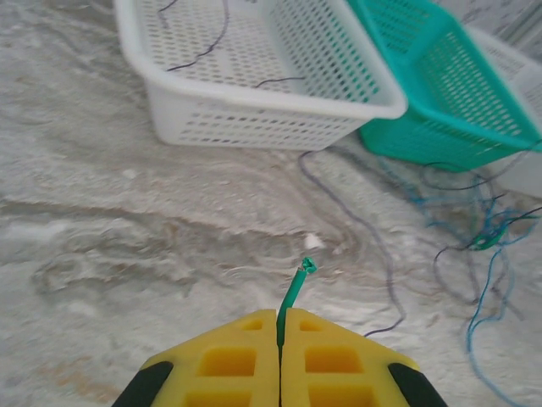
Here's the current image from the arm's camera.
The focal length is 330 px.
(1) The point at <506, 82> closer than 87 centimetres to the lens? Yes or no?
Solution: yes
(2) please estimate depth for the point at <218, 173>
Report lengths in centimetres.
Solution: 32.3 centimetres
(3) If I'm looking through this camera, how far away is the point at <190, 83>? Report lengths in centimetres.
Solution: 21.7 centimetres
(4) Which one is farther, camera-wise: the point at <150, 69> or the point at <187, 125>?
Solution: the point at <187, 125>
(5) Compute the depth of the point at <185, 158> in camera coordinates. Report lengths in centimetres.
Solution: 31.7 centimetres
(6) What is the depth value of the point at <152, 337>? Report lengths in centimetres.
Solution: 22.4 centimetres
